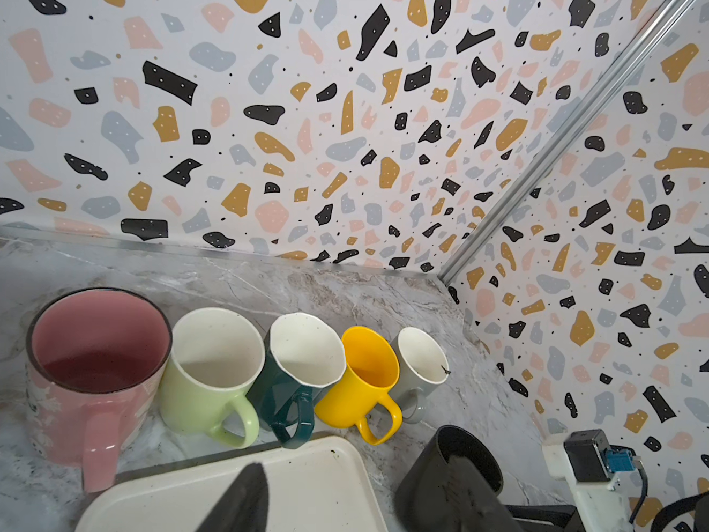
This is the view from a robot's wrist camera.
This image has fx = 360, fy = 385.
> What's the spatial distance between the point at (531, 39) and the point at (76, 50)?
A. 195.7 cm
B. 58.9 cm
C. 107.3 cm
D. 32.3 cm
B
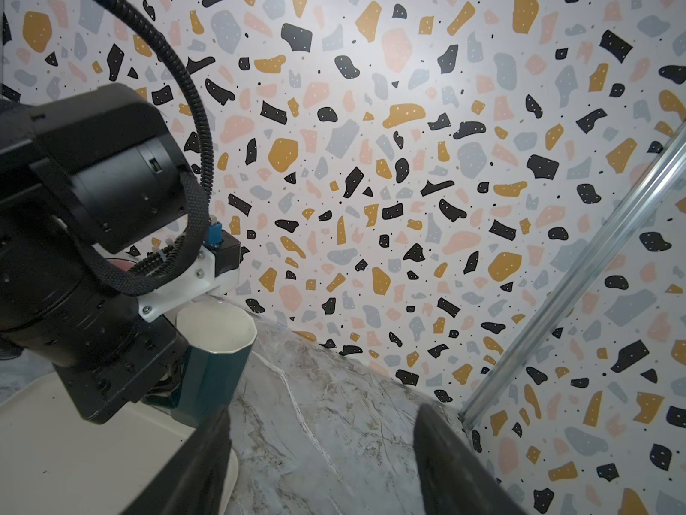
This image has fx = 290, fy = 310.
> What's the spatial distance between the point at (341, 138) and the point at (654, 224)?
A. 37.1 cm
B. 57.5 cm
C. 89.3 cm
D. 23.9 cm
B
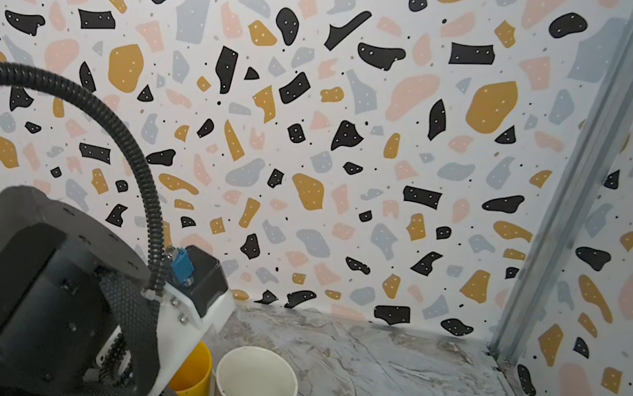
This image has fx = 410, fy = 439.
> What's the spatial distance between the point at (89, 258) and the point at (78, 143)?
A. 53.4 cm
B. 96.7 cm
A
